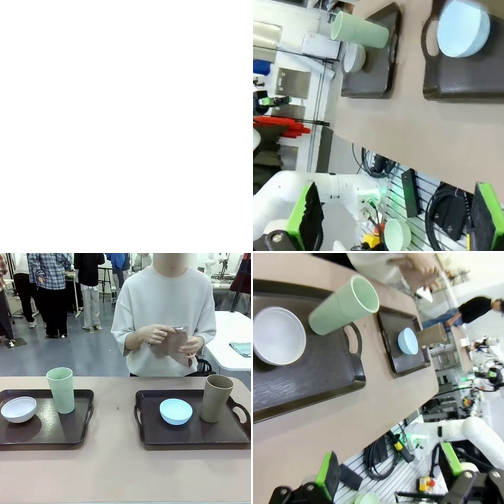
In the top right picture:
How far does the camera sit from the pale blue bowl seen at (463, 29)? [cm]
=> 45.5
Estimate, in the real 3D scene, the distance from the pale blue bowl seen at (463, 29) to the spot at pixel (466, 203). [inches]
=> 15.6
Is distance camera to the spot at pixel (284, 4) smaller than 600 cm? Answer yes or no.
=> yes
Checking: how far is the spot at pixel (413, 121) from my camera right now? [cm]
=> 66.7
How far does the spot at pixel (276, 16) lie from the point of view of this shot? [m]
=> 4.043
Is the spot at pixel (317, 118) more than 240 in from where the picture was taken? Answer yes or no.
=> no
